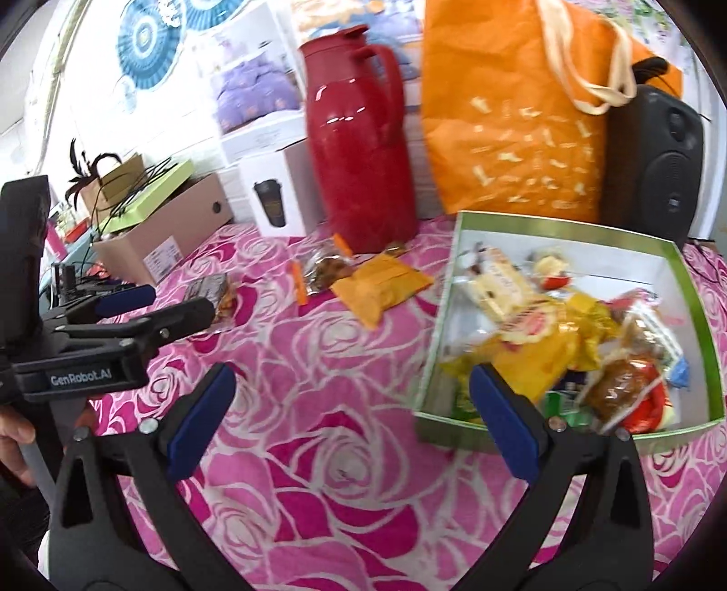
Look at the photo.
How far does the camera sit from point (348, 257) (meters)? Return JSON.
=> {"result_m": 0.308}
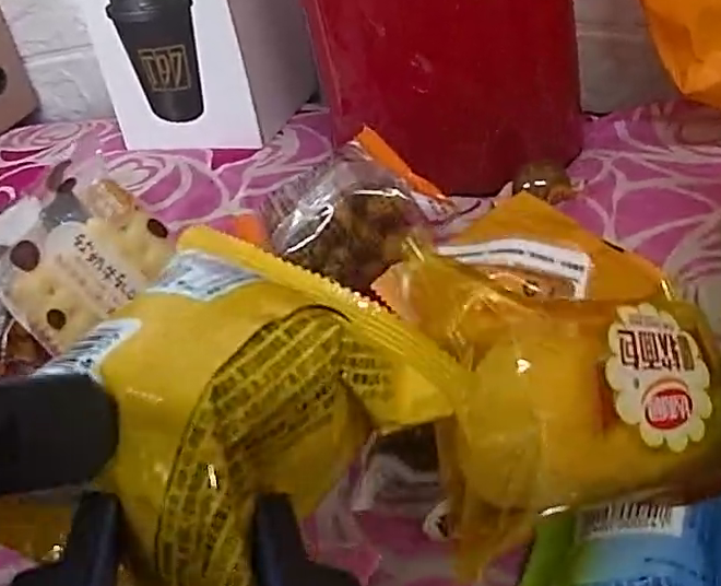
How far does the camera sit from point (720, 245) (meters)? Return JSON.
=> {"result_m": 0.246}
